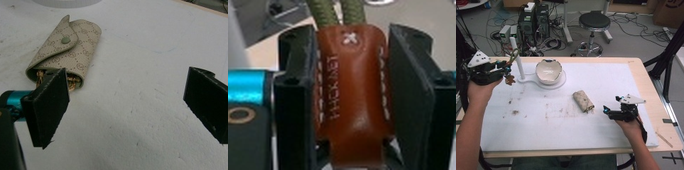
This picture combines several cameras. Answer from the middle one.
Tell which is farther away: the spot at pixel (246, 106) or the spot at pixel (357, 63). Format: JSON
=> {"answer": "spot at pixel (357, 63)"}
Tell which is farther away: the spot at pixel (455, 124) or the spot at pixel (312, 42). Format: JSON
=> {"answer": "spot at pixel (312, 42)"}
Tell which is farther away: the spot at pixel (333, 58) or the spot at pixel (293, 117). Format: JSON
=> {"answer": "spot at pixel (333, 58)"}
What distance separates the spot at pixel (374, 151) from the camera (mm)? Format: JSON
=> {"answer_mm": 97}
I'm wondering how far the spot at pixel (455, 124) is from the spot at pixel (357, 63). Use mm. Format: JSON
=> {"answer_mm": 31}
